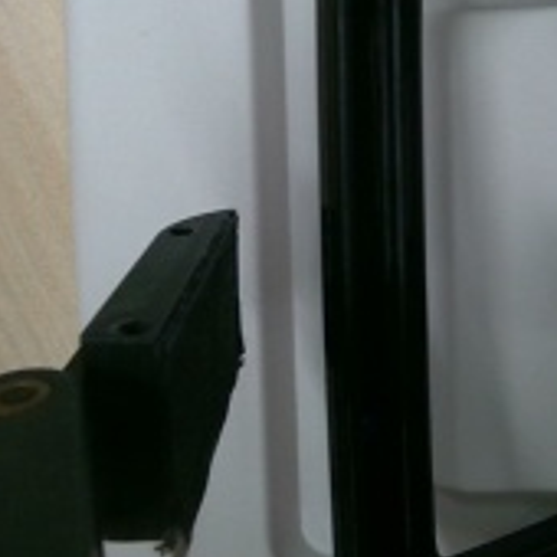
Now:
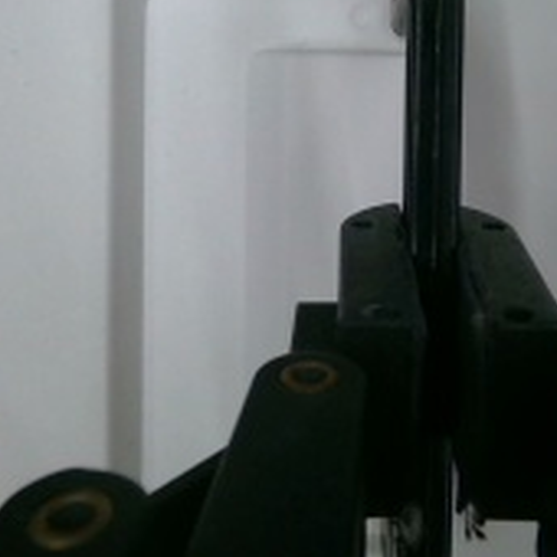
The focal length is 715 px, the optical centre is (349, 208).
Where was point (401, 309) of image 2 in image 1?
on the gripper
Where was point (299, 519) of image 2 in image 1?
on the gripper
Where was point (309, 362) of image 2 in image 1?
on the gripper
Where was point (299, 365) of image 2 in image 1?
on the gripper
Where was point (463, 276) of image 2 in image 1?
on the gripper
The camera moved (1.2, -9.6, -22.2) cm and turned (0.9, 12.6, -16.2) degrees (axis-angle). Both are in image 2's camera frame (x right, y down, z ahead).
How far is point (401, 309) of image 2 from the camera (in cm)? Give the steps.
In image 1: it moves with the camera, so can't triangulate
Depth by eye ≈ 8.0 cm
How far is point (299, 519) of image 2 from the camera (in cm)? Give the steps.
In image 1: it moves with the camera, so can't triangulate
Depth by eye ≈ 5.5 cm
